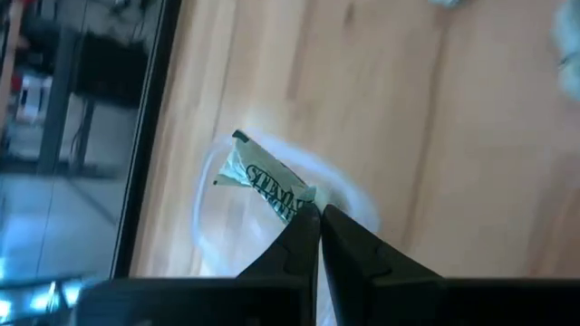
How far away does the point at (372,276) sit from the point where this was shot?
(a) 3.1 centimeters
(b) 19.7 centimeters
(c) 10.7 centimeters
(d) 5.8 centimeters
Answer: (d)
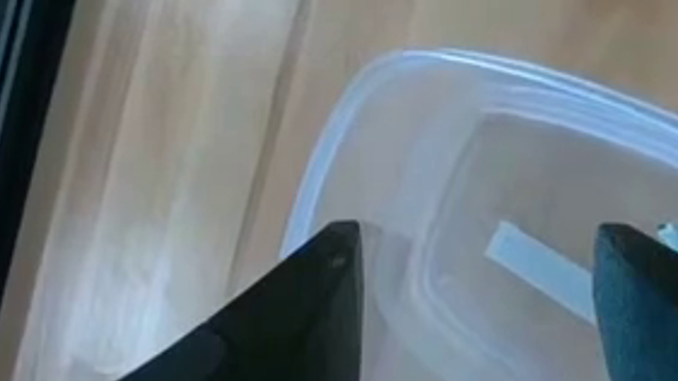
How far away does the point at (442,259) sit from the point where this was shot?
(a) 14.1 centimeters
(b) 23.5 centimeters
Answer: (b)
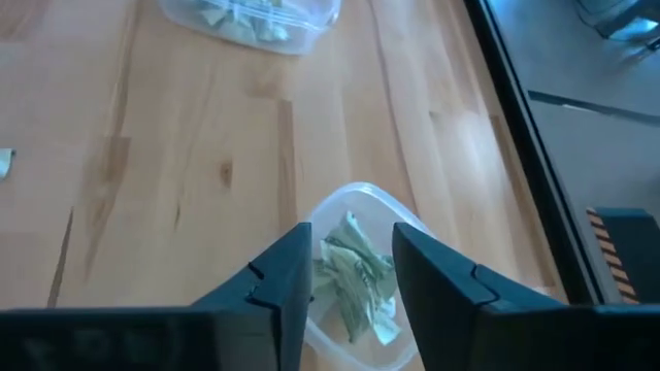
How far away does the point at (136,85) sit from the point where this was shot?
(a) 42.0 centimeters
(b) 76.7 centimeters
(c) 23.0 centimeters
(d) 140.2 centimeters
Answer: (c)
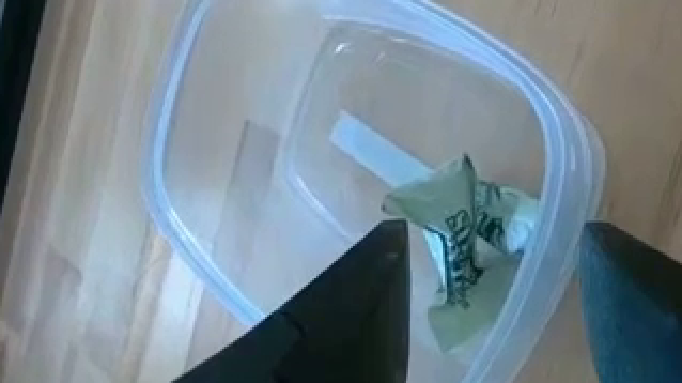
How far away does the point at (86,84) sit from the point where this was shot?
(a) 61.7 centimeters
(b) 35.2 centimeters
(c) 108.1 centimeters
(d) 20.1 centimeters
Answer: (b)
